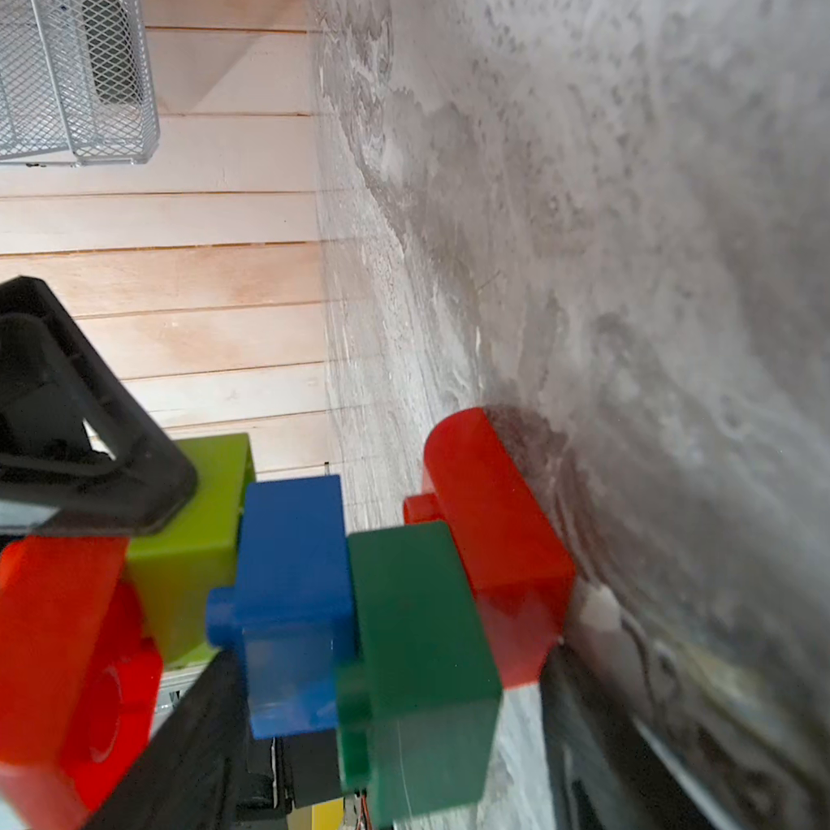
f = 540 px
Suppose the green brick at (422,682) was accidentally set down in the lego at (281,617)'s spot. To return it, should it go right or left in this view?
(A) right
(B) left
(A) right
If the lego at (281,617) should be pushed toward the green brick at (422,682), do the fingers go on its left or right side in the camera image?
(A) right
(B) left
(B) left
